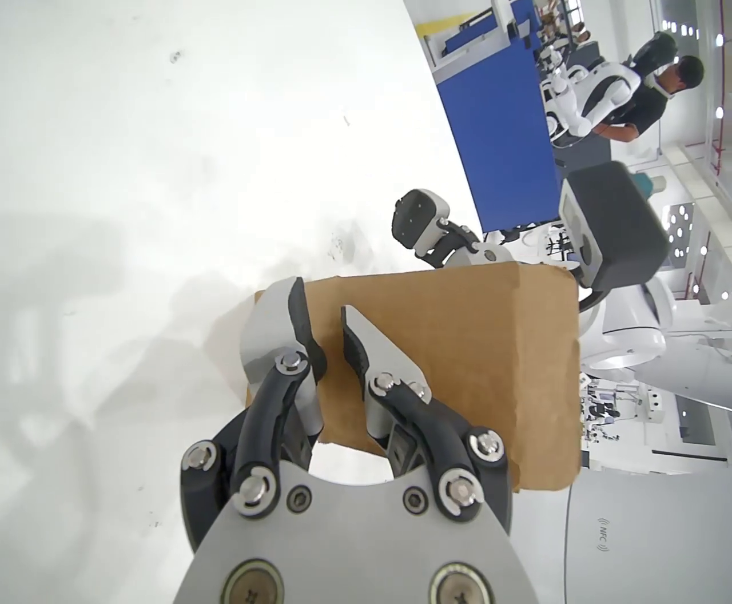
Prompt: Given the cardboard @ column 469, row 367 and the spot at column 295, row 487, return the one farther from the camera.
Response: the cardboard @ column 469, row 367

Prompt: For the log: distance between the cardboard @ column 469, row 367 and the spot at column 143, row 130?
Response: around 204 millimetres

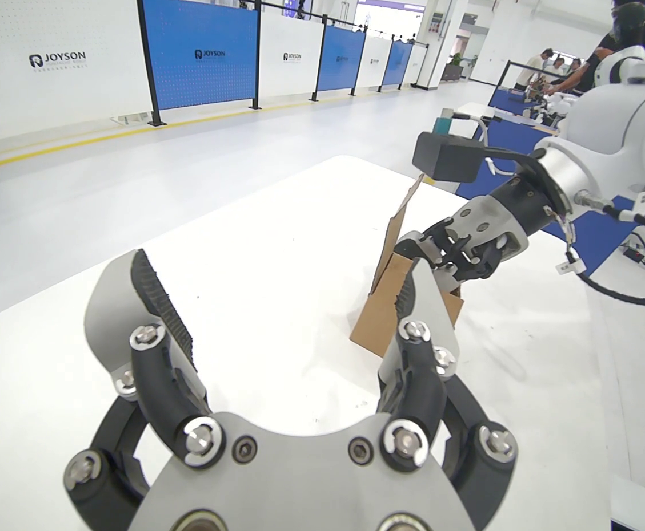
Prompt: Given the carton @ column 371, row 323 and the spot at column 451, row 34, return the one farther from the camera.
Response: the spot at column 451, row 34

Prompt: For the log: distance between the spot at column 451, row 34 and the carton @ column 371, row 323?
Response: around 6993 millimetres

